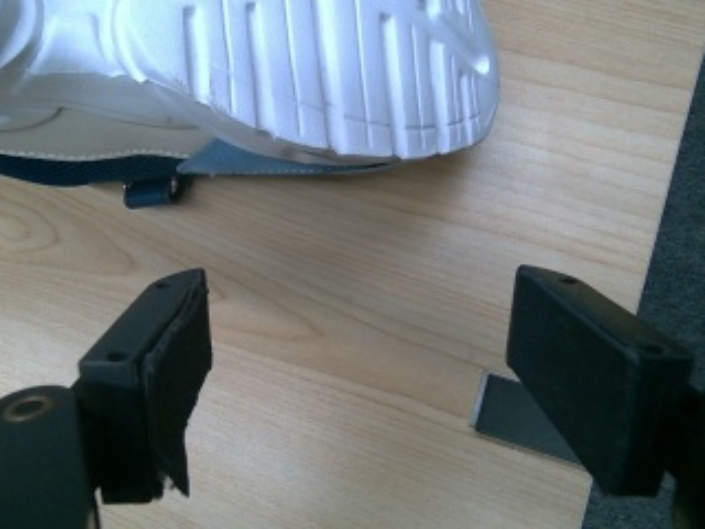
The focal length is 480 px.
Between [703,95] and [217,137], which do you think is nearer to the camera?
[217,137]

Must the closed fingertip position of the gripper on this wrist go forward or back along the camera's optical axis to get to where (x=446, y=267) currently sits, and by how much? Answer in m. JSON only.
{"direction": "forward", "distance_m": 0.067}

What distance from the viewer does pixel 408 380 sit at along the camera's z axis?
0.565ft

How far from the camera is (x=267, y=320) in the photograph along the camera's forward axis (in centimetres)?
17.9

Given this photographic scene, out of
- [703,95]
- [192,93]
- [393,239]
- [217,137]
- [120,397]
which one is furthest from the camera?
[703,95]

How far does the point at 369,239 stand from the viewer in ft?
0.600

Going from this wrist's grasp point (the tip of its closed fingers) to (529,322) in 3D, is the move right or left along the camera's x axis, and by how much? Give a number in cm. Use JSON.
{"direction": "right", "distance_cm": 3.4}

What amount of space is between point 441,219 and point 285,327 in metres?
0.071

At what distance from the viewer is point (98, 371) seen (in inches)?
2.55

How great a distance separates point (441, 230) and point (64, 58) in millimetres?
130

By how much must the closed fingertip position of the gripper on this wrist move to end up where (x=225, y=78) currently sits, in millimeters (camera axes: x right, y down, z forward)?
(-32, -52, 1)

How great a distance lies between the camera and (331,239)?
0.602 ft

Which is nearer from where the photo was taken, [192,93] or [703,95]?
[192,93]

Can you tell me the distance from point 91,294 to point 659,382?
18.6cm

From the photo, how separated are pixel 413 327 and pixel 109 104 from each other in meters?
0.121

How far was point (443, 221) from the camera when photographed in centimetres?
18.3

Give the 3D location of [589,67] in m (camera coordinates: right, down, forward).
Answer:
(0.092, -0.077, 0.191)

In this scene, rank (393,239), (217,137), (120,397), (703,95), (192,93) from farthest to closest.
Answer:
(703,95)
(393,239)
(217,137)
(192,93)
(120,397)

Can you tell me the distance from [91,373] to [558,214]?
0.165 m

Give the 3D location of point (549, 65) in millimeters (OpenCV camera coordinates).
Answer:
(77, -78, 192)

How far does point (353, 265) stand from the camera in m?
0.181

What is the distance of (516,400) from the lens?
0.168 meters

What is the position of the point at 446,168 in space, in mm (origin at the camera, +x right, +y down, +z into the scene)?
(36, -37, 187)

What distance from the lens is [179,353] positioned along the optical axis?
79mm

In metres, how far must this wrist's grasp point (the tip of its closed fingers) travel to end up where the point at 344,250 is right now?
0.071

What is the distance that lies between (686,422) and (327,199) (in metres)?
0.137

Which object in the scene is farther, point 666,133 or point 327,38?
point 666,133
